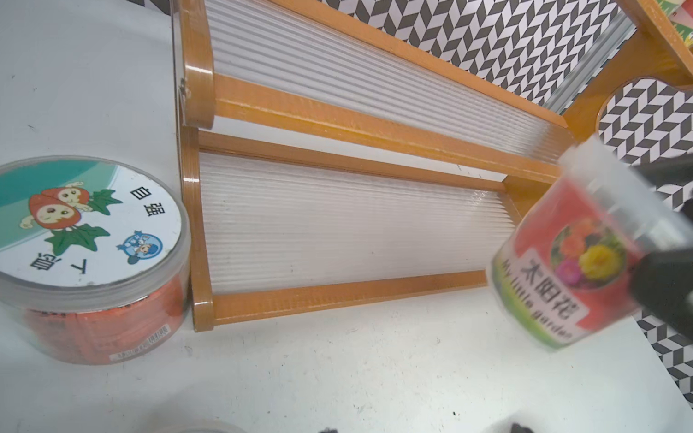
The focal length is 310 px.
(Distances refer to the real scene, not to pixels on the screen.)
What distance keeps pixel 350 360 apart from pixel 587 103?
1.514 feet

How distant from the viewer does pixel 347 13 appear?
0.533 metres

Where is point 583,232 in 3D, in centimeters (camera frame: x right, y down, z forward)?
(8.6, 0.5, 9.9)

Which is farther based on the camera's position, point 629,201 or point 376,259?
point 376,259

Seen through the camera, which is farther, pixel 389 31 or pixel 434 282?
pixel 389 31

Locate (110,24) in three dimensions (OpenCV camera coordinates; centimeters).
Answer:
(-25.7, -19.7, 43.9)

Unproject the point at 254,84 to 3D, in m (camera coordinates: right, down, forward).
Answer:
(-0.045, -0.062, 0.182)

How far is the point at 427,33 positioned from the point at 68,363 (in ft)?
2.038

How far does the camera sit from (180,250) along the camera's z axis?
0.661ft

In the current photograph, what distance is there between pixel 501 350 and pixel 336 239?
0.235 m

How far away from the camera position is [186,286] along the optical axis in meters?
0.230

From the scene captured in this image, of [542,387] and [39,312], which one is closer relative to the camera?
[39,312]

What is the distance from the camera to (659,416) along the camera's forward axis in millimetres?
365

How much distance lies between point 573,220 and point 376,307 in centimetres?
23.8

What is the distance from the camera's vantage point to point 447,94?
0.310m

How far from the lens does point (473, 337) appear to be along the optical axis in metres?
0.336

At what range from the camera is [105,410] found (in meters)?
0.209

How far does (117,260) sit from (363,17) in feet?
1.647

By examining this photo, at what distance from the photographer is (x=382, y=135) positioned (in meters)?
0.207

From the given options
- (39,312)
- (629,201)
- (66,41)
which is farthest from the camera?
(66,41)

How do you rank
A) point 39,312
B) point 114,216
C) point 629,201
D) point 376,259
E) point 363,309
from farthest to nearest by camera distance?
1. point 376,259
2. point 363,309
3. point 114,216
4. point 39,312
5. point 629,201

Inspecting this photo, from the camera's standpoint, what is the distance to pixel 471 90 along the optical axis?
1.110ft

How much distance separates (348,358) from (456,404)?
11.9 centimetres
